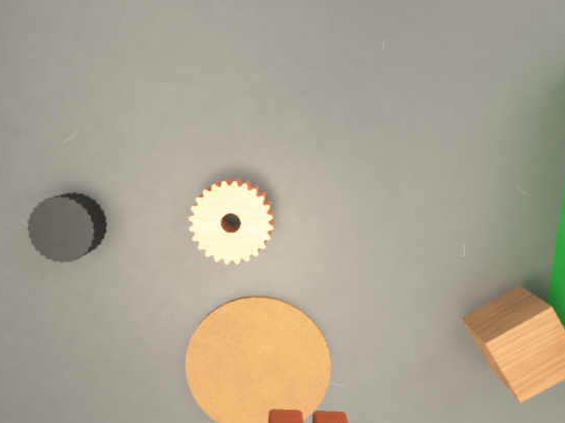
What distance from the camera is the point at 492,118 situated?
0.989ft

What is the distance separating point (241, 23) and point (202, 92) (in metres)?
0.046

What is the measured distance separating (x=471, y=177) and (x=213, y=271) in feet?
0.547

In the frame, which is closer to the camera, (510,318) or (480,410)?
(510,318)

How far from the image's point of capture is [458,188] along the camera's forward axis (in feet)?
1.009

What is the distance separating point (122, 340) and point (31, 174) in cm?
11.8

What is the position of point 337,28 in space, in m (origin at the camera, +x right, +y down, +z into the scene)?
(0.032, -0.106, 0.295)

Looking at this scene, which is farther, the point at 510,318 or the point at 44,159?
the point at 44,159

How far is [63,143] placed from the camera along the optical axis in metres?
0.307

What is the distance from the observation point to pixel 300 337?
319mm

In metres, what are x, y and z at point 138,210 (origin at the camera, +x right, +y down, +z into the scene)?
(-0.089, -0.001, 0.312)

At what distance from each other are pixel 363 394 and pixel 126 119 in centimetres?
22.8

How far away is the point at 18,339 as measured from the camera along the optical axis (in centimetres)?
32.6

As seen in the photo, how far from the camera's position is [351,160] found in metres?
0.306

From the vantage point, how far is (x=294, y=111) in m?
0.302

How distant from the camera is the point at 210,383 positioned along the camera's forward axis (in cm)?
32.4
